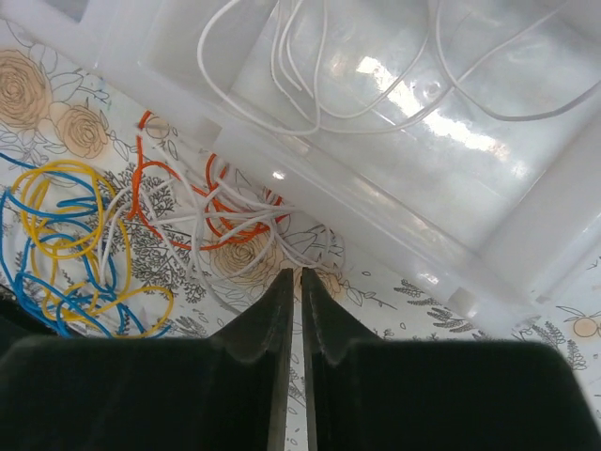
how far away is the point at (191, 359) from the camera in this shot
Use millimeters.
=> 33 millimeters
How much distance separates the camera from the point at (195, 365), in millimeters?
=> 33 millimeters
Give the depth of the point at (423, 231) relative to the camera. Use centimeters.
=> 18.2 centimeters
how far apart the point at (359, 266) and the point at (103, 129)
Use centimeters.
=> 15.1 centimeters
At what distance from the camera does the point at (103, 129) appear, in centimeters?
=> 19.1 centimeters
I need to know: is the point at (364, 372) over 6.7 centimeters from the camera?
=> nope
